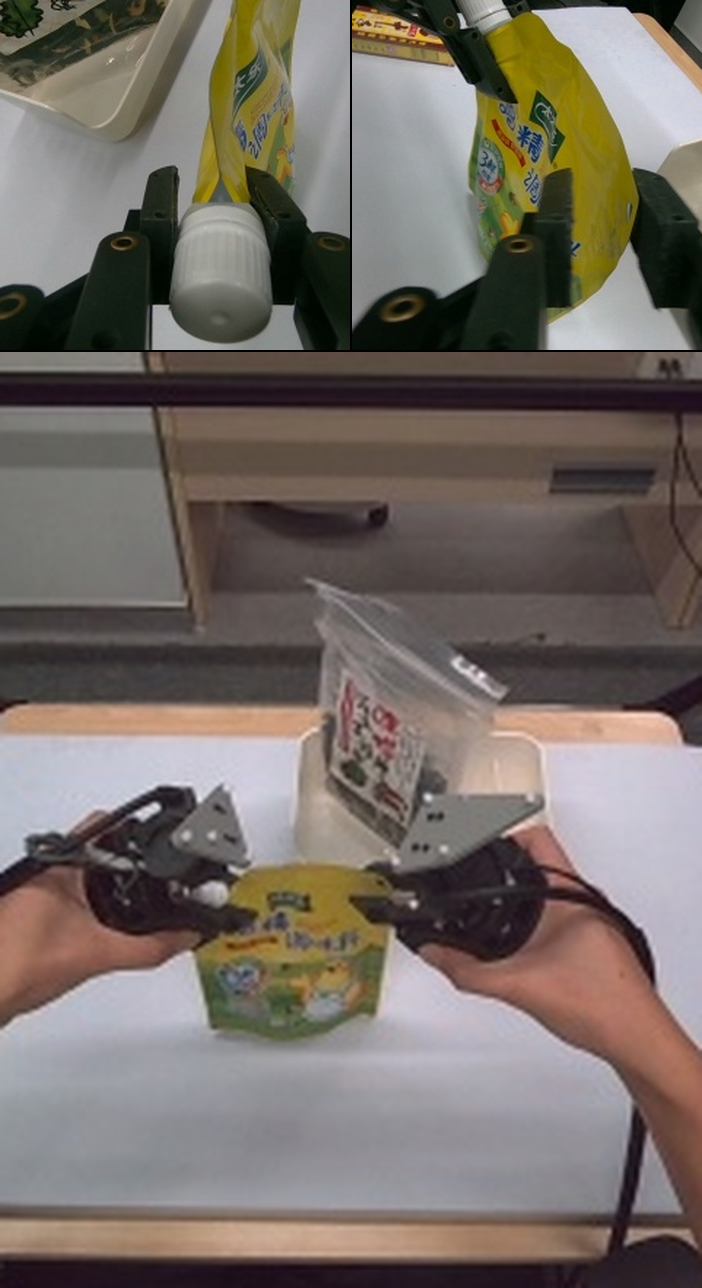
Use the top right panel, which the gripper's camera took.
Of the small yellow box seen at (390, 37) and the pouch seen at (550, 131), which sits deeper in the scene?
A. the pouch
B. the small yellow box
B.
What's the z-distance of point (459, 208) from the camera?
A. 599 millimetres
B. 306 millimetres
B.
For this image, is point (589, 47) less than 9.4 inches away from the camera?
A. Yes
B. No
B.
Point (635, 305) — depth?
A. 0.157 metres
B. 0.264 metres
B.
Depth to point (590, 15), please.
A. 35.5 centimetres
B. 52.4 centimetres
B.
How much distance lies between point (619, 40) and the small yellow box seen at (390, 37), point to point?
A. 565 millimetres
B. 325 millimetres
B.
